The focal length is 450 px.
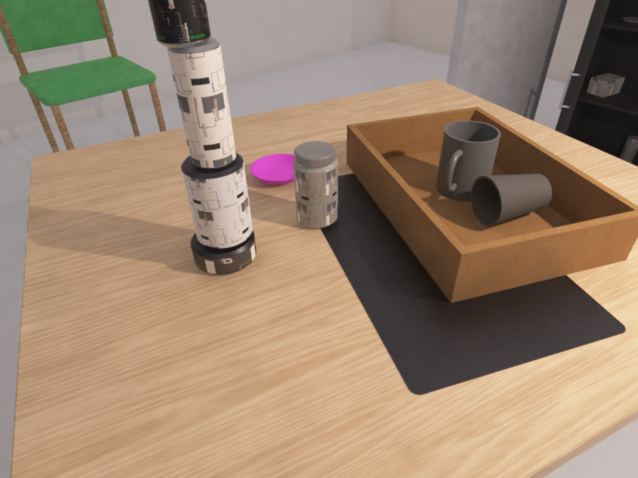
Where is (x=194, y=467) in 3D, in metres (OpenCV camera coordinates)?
(-0.108, 0.198, 0.389)

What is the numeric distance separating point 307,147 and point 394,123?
247mm

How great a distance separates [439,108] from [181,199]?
2.083 ft

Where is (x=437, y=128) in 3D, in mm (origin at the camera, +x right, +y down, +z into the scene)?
(220, -205, 831)

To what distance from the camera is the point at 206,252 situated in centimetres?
57.1

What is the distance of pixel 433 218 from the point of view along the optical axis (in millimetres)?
550

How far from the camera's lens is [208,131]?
48.5 centimetres

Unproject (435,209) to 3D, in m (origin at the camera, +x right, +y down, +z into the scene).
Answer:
(0.181, -0.047, 0.697)

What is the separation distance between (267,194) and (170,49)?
332 mm

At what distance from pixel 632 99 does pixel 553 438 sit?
6.684ft

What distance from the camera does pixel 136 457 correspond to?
1.300ft

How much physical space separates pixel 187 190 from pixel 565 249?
461 millimetres

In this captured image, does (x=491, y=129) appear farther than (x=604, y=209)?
Yes

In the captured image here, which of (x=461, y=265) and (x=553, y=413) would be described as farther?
(x=461, y=265)

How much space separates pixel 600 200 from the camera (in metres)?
0.604

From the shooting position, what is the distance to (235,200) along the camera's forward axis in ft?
1.772

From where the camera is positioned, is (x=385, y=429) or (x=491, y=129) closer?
(x=385, y=429)

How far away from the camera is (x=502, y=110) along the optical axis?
3.358ft

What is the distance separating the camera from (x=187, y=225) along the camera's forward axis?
2.234ft

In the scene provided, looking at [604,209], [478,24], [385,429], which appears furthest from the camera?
[478,24]

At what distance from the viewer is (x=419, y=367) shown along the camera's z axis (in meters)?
0.465

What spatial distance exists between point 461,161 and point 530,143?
0.431 feet

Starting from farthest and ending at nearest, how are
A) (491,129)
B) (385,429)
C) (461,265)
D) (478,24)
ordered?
1. (478,24)
2. (491,129)
3. (461,265)
4. (385,429)
